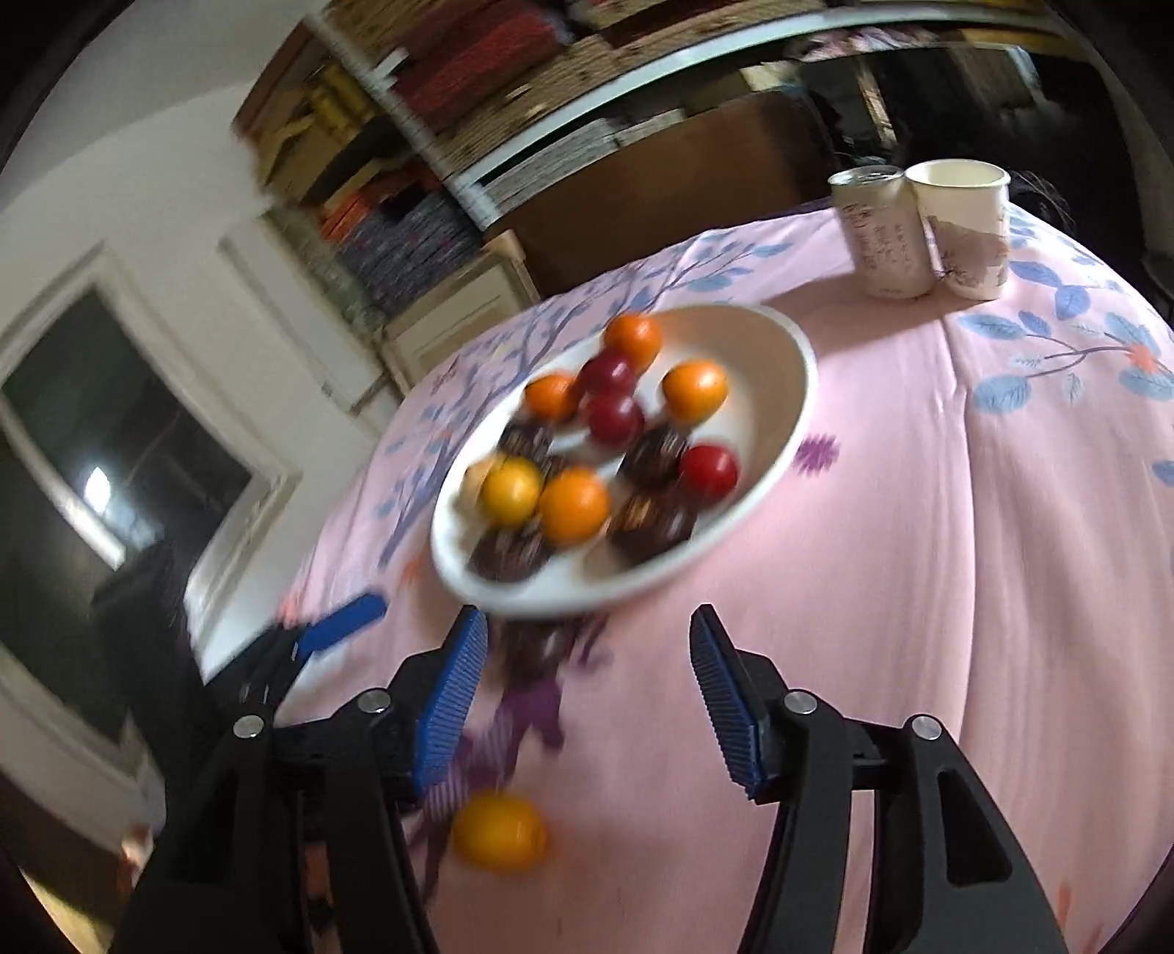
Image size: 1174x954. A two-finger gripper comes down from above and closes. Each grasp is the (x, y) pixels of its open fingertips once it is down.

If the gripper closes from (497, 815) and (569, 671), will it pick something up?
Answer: No

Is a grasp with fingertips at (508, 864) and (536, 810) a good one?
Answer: No

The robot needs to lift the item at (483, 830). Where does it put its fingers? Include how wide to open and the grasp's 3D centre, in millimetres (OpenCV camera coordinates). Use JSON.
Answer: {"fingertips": [[514, 893], [525, 774]], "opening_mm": 56, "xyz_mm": [-29, 137, 147]}

